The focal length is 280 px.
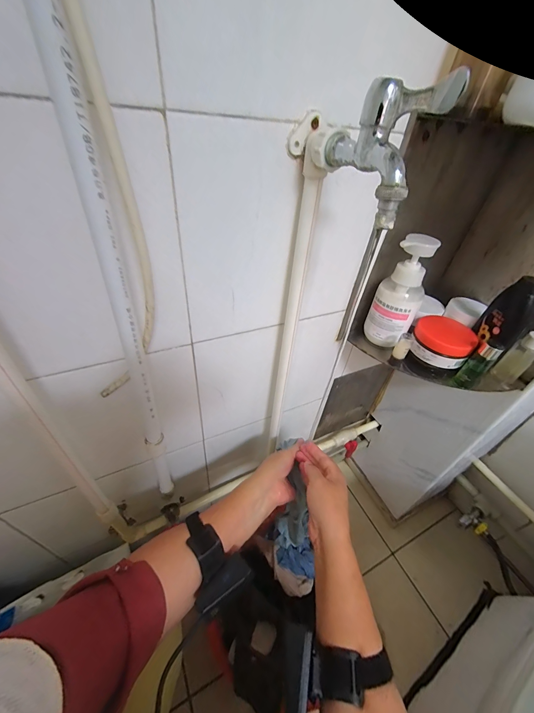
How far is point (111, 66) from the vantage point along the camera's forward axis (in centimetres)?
20.7

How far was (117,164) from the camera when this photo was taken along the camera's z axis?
0.206m

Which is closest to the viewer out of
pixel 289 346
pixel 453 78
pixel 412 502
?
pixel 453 78

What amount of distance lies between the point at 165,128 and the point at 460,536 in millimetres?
1256

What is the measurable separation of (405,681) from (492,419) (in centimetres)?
65.5

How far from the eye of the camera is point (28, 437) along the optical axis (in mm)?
404

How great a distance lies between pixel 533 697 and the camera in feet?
1.156

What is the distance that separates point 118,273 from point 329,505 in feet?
1.191

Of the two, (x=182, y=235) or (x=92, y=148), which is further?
(x=182, y=235)

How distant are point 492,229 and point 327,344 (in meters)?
0.338

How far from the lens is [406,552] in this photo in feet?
2.812

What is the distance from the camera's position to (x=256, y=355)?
0.482 metres

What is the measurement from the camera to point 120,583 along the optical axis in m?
0.301

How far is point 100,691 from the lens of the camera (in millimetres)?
251

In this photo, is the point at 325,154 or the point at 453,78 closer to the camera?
the point at 453,78

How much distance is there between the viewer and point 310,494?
38.1cm

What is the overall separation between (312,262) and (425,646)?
3.195 ft

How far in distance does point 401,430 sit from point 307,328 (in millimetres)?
507

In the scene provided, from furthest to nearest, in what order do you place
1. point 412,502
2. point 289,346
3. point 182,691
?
1. point 412,502
2. point 182,691
3. point 289,346

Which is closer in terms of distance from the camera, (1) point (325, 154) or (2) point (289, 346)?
(1) point (325, 154)

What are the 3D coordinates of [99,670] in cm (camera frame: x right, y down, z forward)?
(-15.4, 28.8, 25.7)

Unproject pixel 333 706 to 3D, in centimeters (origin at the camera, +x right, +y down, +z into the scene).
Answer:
(6.3, 33.2, 26.5)

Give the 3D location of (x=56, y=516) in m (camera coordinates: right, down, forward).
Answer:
(-0.394, 0.298, 0.522)
